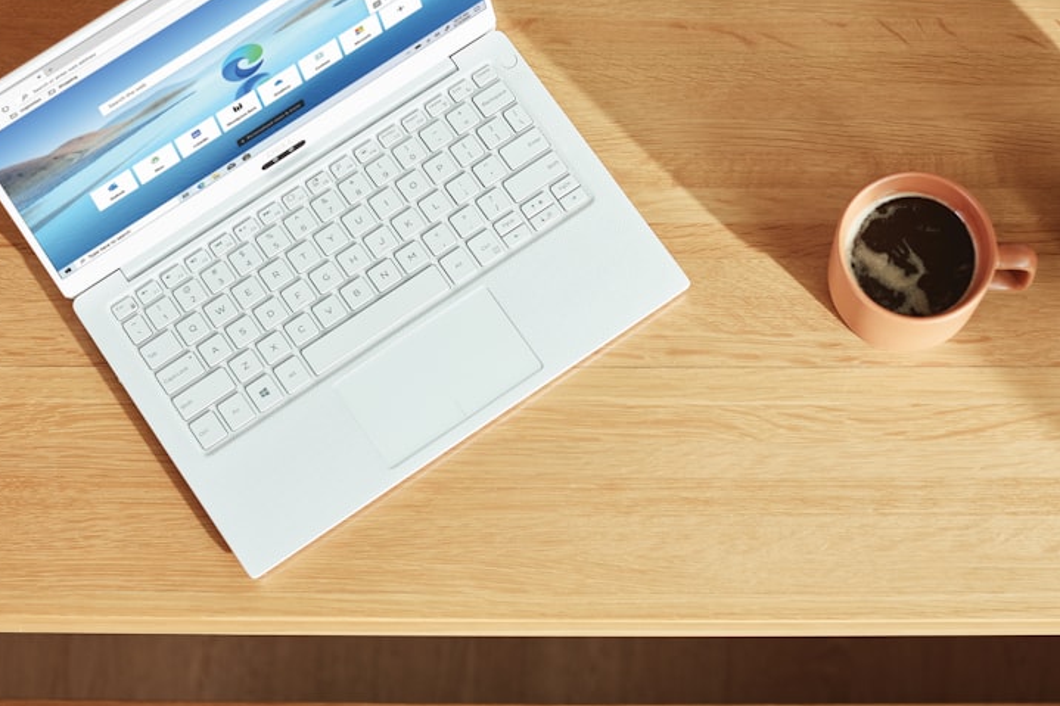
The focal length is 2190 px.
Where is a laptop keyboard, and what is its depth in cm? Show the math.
Position in the image: (345, 251)
Opposite edges: (159, 376), (537, 127)
Size in pixels = sqrt((537 - 159)^2 + (376 - 127)^2) = 453 px
Real size: about 25.8 cm
Depth = focal length * real size / size in pixels = 2190 * 25.8 / 453 = 124.7 cm
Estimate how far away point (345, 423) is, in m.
1.225
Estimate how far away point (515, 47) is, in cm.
130.2
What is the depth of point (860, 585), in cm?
119.9
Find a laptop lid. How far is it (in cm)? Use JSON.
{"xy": [233, 61], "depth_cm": 118.2}
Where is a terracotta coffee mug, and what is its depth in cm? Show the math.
Position in the image: (919, 261)
Opposite edges: (829, 279), (1031, 248)
Size in pixels = sqrt((1031 - 829)^2 + (279 - 248)^2) = 204 px
Real size: about 11.4 cm
Depth = focal length * real size / size in pixels = 2190 * 11.4 / 204 = 122.4 cm
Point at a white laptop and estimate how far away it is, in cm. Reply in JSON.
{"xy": [319, 199], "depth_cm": 125.7}
